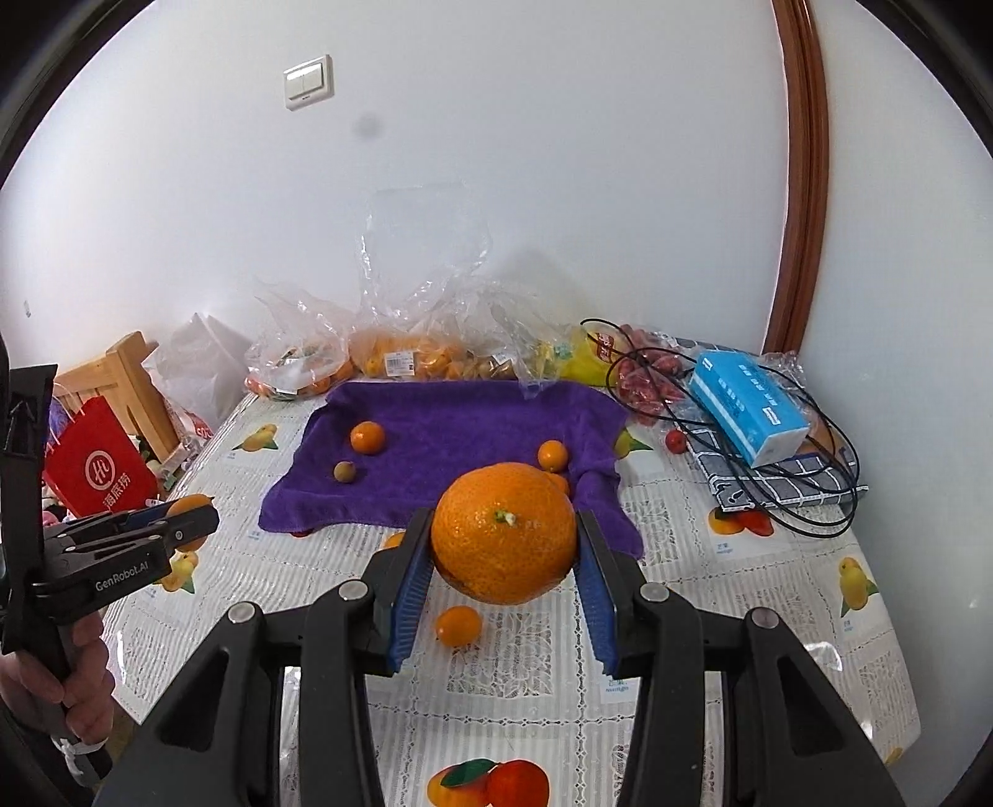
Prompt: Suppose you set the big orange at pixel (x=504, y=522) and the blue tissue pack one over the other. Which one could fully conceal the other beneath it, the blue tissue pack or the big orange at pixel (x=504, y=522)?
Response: the blue tissue pack

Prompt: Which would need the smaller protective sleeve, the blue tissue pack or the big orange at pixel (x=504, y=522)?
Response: the big orange

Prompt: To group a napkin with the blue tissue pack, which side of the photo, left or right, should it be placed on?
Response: right

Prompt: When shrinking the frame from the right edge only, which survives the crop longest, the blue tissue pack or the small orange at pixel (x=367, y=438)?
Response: the small orange

